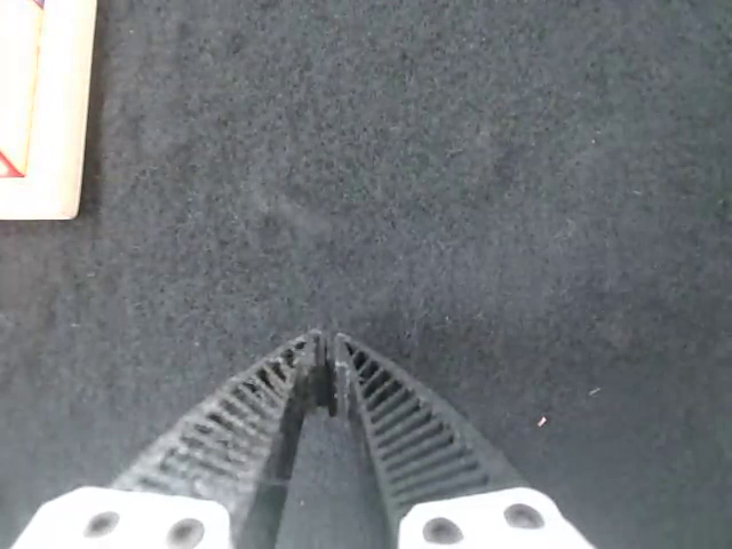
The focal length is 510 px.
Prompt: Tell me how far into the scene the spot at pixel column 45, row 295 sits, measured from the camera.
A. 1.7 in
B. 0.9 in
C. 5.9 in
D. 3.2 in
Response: C

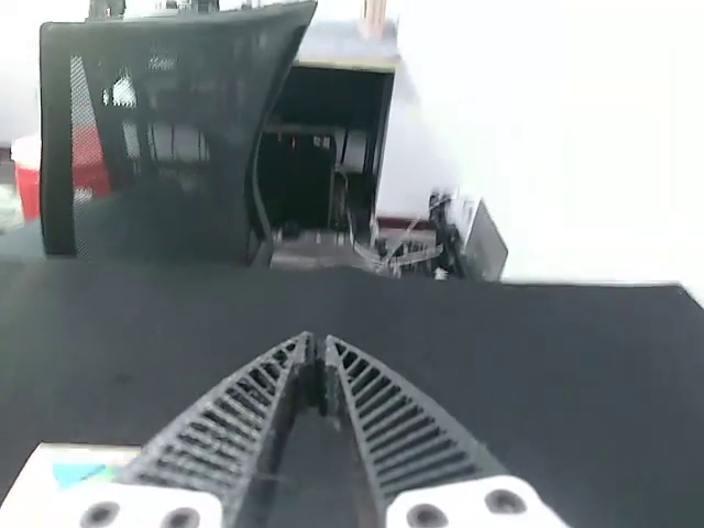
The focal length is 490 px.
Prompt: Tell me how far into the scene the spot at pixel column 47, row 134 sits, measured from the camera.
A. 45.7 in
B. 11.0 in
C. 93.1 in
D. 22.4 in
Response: D

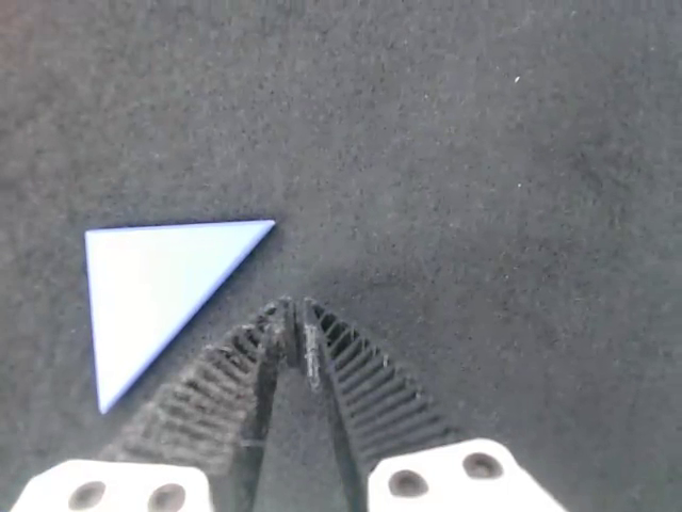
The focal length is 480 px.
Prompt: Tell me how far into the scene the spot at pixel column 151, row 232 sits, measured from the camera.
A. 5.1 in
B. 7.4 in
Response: A

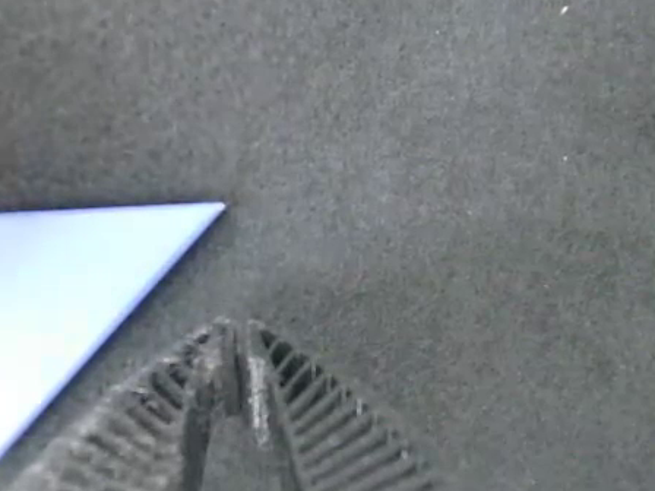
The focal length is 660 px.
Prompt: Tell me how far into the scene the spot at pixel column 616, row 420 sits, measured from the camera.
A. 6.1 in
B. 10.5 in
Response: A

